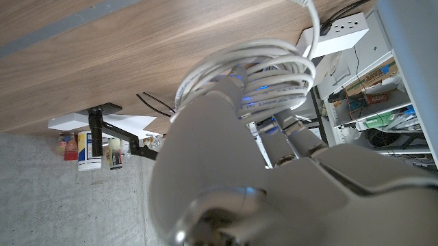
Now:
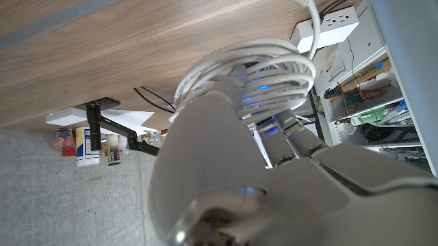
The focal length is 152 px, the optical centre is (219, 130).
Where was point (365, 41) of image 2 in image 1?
[371, 45]
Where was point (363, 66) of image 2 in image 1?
[369, 70]
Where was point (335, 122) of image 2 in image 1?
[339, 127]
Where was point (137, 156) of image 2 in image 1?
[139, 159]
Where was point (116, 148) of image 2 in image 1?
[118, 152]
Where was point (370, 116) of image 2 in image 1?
[376, 121]
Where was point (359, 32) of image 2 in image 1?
[366, 37]
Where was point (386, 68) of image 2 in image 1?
[392, 73]
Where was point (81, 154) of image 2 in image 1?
[82, 159]
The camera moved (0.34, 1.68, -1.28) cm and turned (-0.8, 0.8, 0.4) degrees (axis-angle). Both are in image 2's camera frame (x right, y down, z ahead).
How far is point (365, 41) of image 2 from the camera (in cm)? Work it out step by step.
Same point in image 1: (371, 45)
Lens distortion: small, but non-square pixels can throw off triangulation
Depth by eye ≈ 116.9 cm
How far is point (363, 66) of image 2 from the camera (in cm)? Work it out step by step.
Same point in image 1: (369, 70)
Lens distortion: small, but non-square pixels can throw off triangulation
Depth by eye ≈ 126.9 cm
